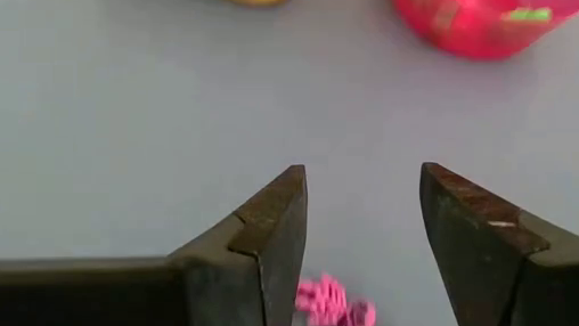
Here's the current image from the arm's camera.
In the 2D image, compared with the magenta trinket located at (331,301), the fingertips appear higher.
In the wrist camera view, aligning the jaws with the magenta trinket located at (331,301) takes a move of 8 mm left and 59 mm down.
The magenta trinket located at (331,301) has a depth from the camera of 144 mm.
